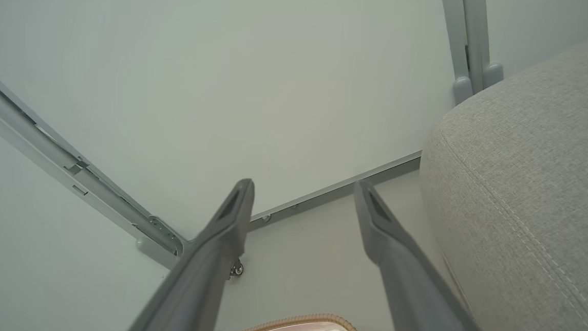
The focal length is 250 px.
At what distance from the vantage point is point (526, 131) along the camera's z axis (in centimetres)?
24.2

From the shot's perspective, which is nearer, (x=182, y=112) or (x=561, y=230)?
(x=561, y=230)

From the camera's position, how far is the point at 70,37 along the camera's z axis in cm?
50.6

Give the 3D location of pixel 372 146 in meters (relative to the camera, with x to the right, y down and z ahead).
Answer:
(0.208, -0.050, 0.667)

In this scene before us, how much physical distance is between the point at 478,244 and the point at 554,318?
83 mm

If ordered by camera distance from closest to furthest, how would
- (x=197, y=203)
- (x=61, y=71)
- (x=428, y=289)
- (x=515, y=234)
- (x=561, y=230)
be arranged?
(x=428, y=289) < (x=561, y=230) < (x=515, y=234) < (x=61, y=71) < (x=197, y=203)

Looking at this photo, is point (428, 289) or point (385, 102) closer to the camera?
point (428, 289)

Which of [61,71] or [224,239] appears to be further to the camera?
[61,71]

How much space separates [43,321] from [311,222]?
2.122 ft

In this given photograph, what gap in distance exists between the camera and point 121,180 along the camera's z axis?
73.6 centimetres

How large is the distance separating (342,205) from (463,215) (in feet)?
1.670

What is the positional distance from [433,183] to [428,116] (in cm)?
34.2

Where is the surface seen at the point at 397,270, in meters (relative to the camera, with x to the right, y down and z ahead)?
(0.029, 0.029, 0.069)

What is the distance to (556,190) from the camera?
19.3cm

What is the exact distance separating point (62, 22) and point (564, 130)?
810 mm

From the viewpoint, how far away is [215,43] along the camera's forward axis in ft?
1.716

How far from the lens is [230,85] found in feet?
1.887

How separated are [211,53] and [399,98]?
0.438 m

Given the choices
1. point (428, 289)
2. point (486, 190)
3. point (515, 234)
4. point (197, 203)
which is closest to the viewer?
point (428, 289)

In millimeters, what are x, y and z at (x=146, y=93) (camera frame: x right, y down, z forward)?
(-346, -169, 583)

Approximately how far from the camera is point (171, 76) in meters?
0.561

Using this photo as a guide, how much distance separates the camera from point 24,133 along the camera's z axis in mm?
574

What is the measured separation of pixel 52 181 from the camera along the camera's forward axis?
22.40 inches
